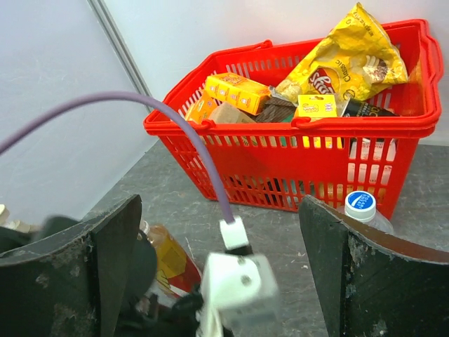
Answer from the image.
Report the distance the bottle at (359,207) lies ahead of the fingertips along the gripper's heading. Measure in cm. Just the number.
6.8

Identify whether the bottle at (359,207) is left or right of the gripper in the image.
right

